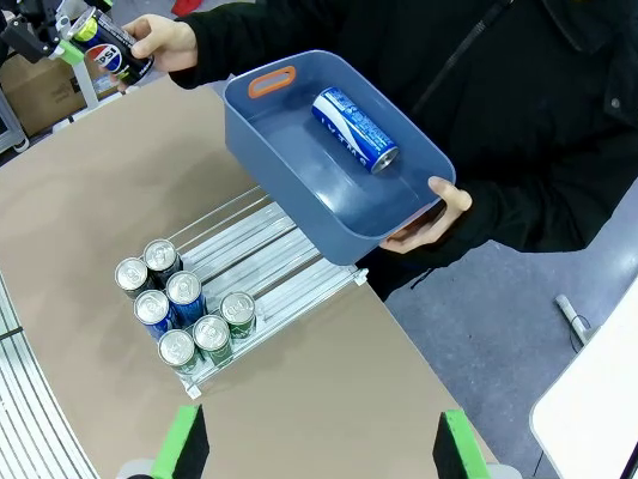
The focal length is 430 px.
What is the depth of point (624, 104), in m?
0.426
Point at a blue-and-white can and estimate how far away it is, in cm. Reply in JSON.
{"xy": [333, 108], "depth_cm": 56.4}
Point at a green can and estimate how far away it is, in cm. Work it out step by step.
Location: (237, 305)
Edge pixels: (223, 316), (255, 316)
Size in the image = 255 - 223 = 32 px
Real size ~ 4.6 cm
Depth = focal length * real size / size in the image = 430 * 4.6 / 32 = 61.8 cm
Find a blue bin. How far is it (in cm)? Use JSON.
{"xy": [322, 208], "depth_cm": 49.1}
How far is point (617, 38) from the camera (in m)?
0.383
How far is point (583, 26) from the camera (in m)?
0.387
